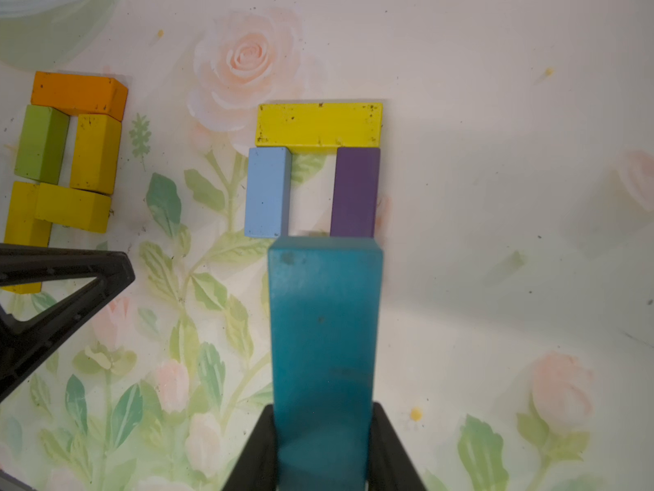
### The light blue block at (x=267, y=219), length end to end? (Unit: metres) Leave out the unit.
0.060

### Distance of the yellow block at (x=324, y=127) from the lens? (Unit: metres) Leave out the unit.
0.188

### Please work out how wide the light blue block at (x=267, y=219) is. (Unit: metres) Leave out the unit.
0.031

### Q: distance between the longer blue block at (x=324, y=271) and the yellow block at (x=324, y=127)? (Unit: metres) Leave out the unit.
0.148

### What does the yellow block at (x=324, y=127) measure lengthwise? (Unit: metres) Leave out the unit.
0.087

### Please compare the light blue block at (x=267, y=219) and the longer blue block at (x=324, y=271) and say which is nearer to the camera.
longer blue block

